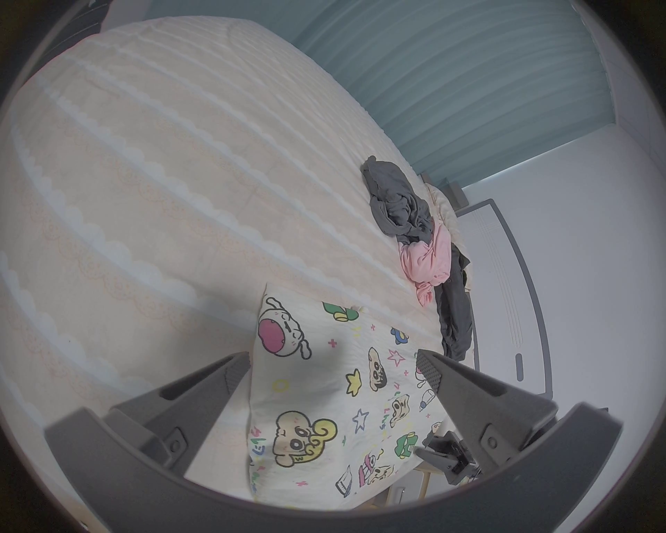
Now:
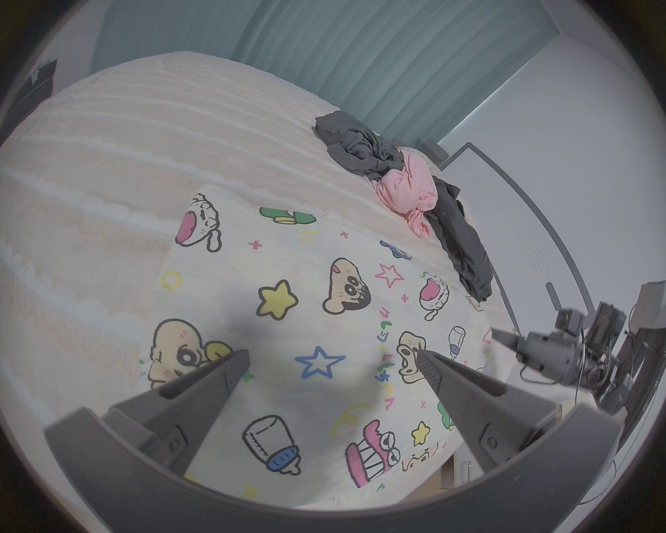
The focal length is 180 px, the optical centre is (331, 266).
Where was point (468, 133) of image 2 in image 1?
[495, 188]
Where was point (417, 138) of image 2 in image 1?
[445, 178]
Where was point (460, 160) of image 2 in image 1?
[477, 213]
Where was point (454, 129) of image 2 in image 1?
[482, 180]
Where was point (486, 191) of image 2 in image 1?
[492, 251]
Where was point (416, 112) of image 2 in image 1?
[453, 154]
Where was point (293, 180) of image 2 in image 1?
[341, 254]
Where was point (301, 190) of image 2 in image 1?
[345, 267]
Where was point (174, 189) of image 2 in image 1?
[240, 267]
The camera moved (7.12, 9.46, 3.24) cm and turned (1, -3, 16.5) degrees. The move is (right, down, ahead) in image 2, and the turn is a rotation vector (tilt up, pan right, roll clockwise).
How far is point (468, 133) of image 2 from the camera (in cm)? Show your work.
Match in image 1: (495, 188)
Lens distortion: too large to triangulate
Depth ~ 105.7 cm
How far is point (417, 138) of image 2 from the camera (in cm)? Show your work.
Match in image 1: (445, 178)
Lens distortion: too large to triangulate
Depth ~ 137.8 cm
